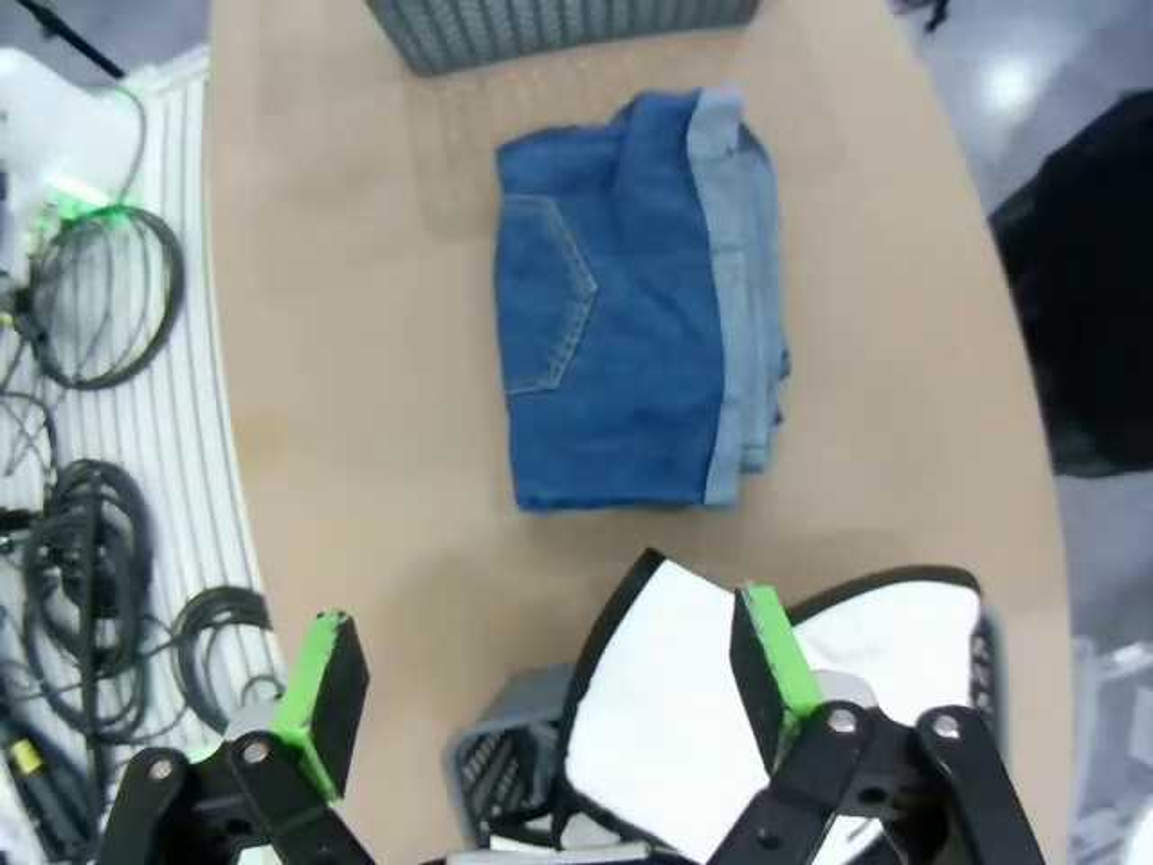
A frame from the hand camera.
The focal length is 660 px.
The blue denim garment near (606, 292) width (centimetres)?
~13.8 cm

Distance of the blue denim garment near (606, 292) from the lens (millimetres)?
~401 mm

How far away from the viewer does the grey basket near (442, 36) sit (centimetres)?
~39.7 cm

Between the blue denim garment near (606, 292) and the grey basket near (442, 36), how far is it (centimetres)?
~22.6 cm

